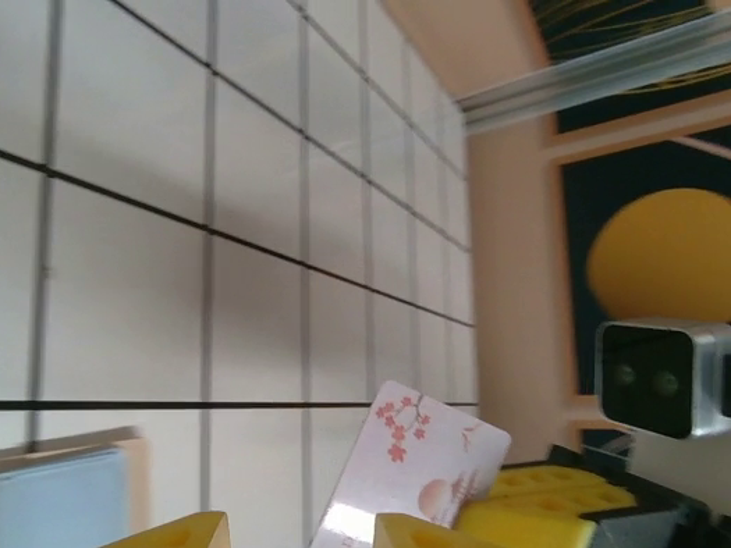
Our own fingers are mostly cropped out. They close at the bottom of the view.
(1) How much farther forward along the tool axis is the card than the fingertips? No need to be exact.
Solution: 0.07 m from the fingertips.
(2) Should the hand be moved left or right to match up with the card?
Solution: Hmm, right.
